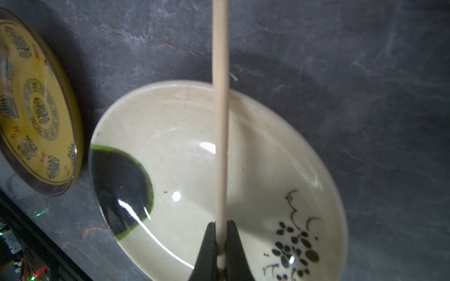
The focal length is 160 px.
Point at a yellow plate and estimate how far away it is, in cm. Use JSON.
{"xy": [41, 132], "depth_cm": 16.1}
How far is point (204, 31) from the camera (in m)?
0.086
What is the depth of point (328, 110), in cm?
7.4
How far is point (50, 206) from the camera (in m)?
0.203
